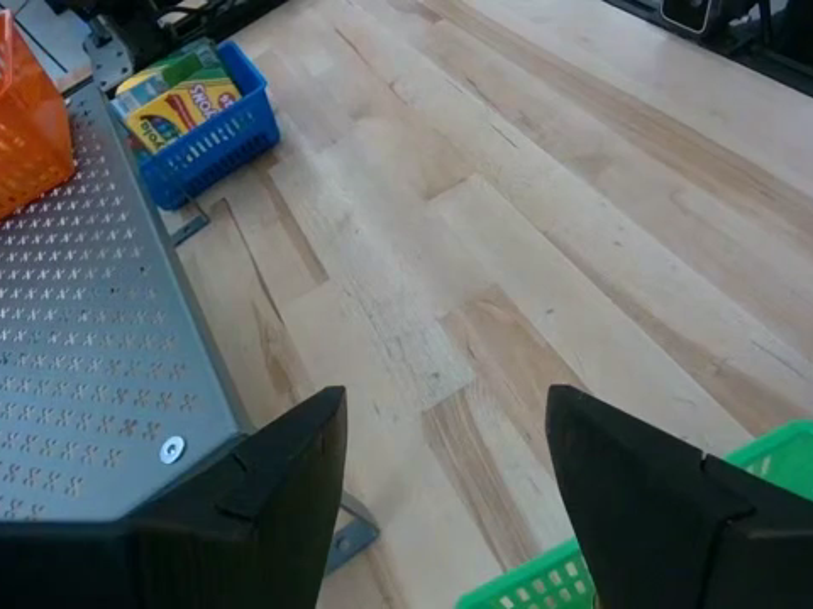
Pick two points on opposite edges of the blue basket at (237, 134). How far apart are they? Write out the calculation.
Physical size ~ 14.1 cm
Opposite edges: (169, 209), (261, 74)
Size in pixels = sqrt((261 - 169)**2 + (209 - 74)**2) = 163 px
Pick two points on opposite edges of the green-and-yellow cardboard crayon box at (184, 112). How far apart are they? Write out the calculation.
Physical size ~ 4.1 cm
Opposite edges: (170, 88), (194, 128)
Size in pixels = sqrt((194 - 170)**2 + (128 - 88)**2) = 47 px
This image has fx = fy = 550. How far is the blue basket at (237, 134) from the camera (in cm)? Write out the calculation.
Depth = focal length * physical size / size in pixels = 550 * 14.1 / 163 = 47.6 cm
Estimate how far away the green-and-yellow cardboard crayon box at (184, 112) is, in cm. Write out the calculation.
Depth = focal length * physical size / size in pixels = 550 * 4.1 / 47 = 48.0 cm
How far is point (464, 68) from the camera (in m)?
0.472
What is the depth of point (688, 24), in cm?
38.9
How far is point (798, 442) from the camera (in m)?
0.203
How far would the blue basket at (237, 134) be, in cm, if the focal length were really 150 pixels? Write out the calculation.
Depth = focal length * physical size / size in pixels = 150 * 14.1 / 163 = 13.0 cm
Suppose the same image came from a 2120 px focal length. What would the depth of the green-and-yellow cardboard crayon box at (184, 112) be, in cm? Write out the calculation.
Depth = focal length * physical size / size in pixels = 2120 * 4.1 / 47 = 184.9 cm
